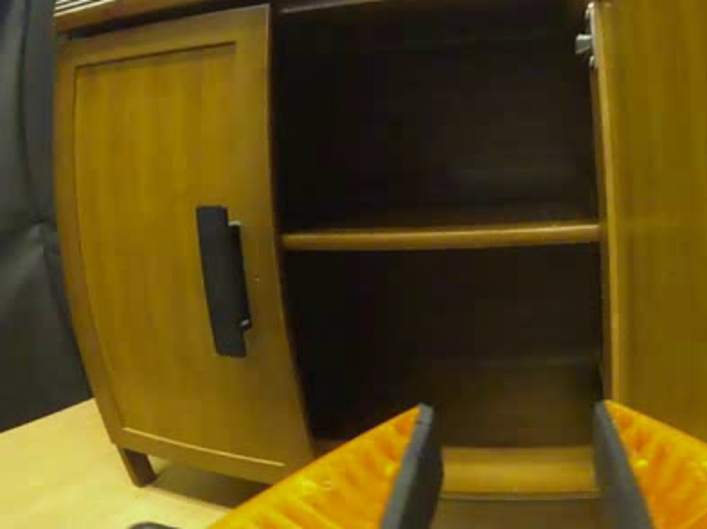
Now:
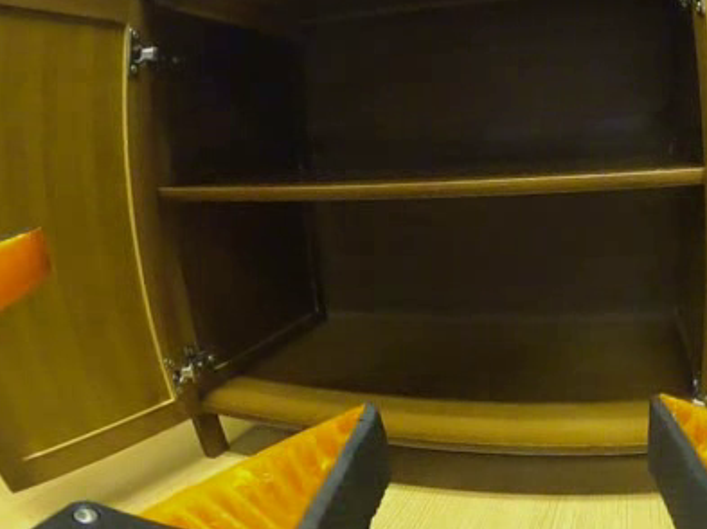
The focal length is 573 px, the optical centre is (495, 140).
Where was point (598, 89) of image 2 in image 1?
[518, 131]
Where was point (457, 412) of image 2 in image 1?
hidden
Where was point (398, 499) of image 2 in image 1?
out of view
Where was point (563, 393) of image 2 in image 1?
[478, 436]
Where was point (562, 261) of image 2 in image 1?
[484, 303]
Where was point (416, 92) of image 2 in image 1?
[339, 133]
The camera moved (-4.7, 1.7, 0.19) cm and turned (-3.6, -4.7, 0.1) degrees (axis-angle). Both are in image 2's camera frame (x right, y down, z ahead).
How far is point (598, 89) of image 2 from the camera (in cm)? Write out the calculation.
Same point in image 1: (518, 131)
Lens distortion: too large to triangulate
Estimated depth ≈ 81.9 cm
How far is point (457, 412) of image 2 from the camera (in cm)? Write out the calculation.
Same point in image 1: hidden, so can't triangulate
Estimated depth ≈ 54.5 cm
